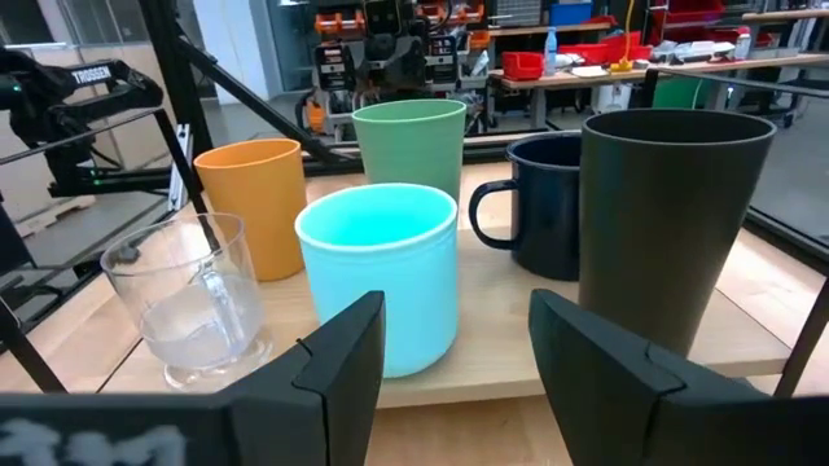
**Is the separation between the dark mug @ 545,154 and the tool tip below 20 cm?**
no

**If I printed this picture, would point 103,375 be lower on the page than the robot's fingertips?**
yes

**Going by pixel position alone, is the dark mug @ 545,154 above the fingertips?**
yes

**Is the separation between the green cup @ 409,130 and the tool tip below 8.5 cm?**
no

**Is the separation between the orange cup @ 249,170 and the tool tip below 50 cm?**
yes

